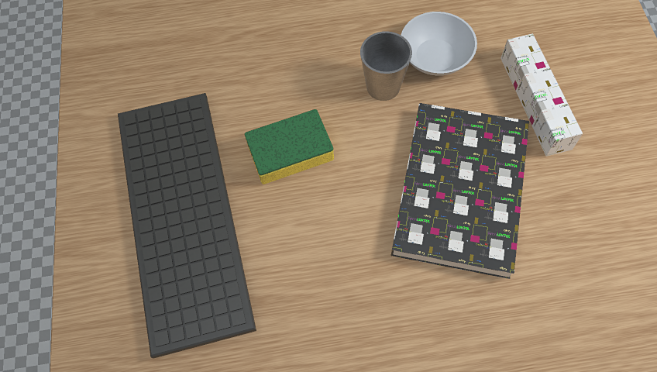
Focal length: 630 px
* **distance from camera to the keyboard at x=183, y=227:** 0.828 m
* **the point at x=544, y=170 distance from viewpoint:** 0.861 m
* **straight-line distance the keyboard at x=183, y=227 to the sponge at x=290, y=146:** 0.179 m
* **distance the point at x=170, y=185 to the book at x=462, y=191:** 0.392 m
